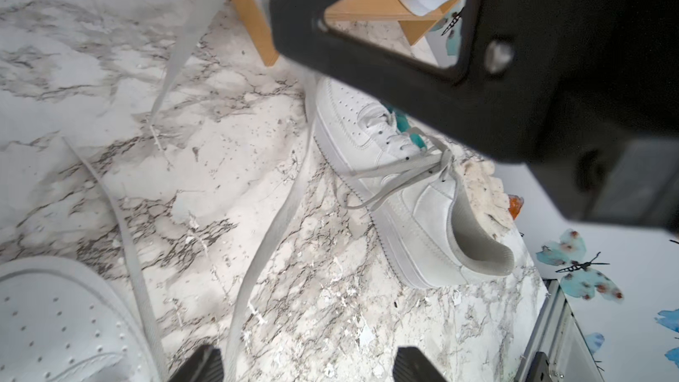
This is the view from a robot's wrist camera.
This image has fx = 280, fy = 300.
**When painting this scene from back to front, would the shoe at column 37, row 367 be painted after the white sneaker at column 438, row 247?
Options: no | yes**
yes

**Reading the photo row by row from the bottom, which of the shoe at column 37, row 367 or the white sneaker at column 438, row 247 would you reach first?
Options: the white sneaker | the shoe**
the shoe

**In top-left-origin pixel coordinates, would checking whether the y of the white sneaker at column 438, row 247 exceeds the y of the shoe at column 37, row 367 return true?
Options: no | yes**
no

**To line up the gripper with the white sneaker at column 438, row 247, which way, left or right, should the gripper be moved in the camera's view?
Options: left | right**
right

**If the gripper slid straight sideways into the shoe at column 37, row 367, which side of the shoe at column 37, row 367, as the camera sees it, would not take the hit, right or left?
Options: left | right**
left

